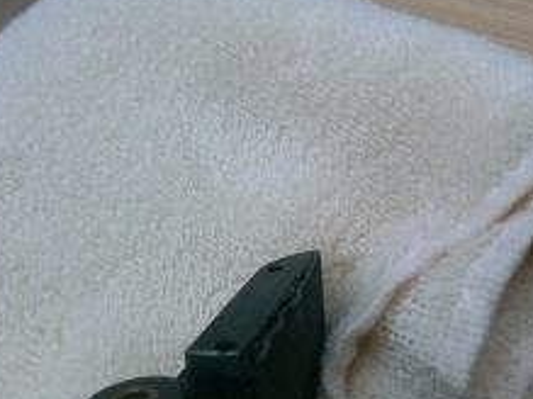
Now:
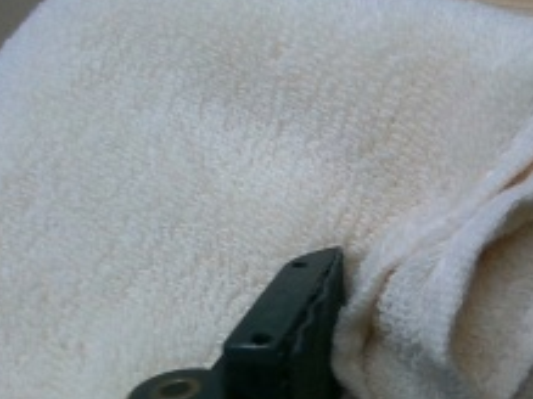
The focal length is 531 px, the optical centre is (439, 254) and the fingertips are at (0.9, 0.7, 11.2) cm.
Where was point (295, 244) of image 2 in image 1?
[284, 244]
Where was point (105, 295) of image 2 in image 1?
[87, 283]
